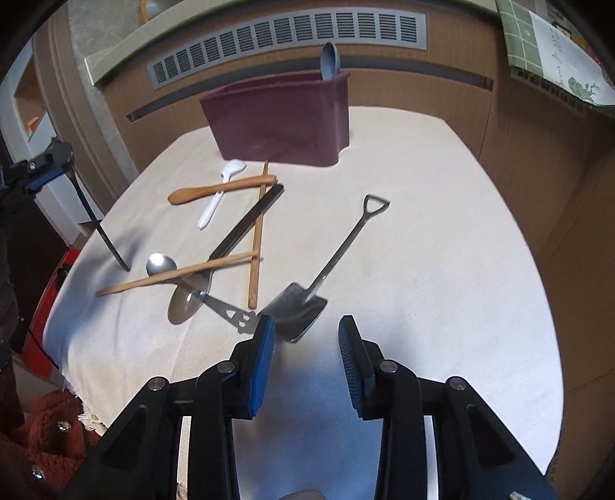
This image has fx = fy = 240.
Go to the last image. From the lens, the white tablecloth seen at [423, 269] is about 6.4 inches away.
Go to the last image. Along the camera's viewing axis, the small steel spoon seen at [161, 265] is 7.7 inches out.
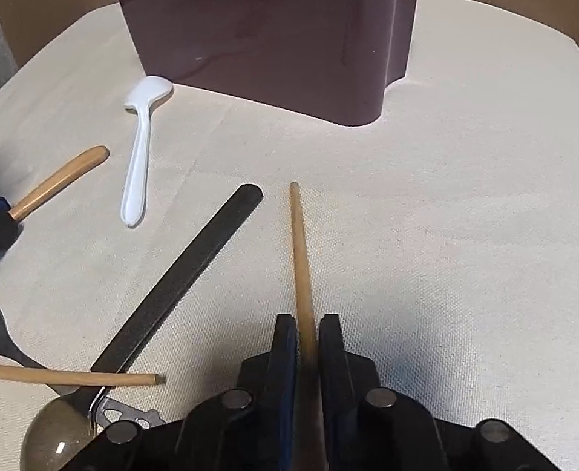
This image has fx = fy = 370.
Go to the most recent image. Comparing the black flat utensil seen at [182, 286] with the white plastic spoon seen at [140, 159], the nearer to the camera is the black flat utensil.
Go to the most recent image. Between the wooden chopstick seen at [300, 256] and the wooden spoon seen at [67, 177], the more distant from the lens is the wooden spoon.
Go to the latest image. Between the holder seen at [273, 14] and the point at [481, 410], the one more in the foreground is the point at [481, 410].
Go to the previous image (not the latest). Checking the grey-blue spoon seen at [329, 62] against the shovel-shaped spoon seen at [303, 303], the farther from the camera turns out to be the grey-blue spoon.
